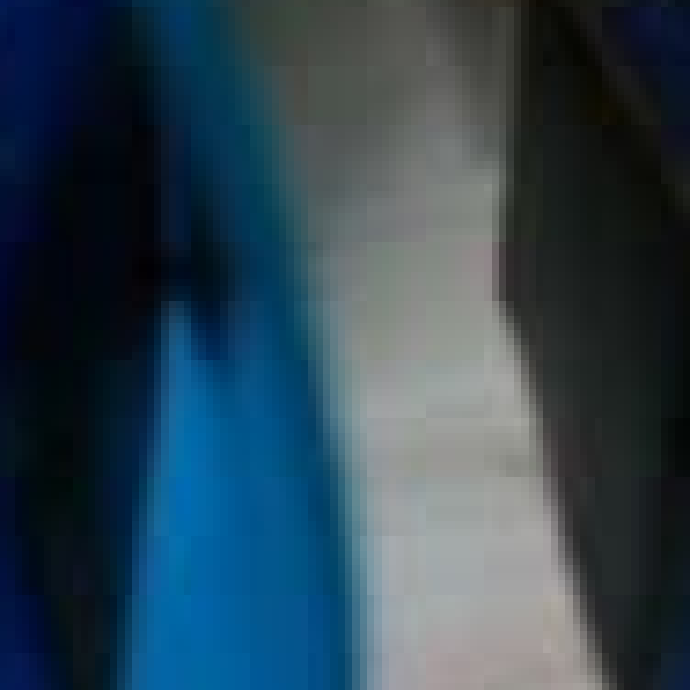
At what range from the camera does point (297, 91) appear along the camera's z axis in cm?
7.1

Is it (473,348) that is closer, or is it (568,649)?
(473,348)

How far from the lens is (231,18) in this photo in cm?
6.8

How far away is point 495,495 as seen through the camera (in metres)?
0.095

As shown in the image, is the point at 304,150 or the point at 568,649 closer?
the point at 304,150

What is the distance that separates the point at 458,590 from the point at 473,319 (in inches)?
1.18

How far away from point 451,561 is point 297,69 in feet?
0.156

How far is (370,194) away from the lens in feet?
0.249

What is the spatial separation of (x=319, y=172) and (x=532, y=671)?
0.060m

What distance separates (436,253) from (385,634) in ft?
0.137

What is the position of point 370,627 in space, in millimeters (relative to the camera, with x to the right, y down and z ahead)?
(3, 25, 106)

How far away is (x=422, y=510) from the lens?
9.6 centimetres

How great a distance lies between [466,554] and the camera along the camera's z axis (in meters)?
0.099

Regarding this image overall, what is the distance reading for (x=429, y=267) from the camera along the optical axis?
0.262 ft

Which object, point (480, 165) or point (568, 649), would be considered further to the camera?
point (568, 649)

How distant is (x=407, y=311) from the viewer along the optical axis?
0.082 metres

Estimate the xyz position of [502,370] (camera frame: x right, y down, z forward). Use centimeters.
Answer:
(1.5, 0.2, 8.6)

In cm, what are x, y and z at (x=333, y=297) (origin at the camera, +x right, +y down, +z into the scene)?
(-0.1, -0.3, 8.1)

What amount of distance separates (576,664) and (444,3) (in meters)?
0.067

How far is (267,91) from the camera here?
7.1 cm
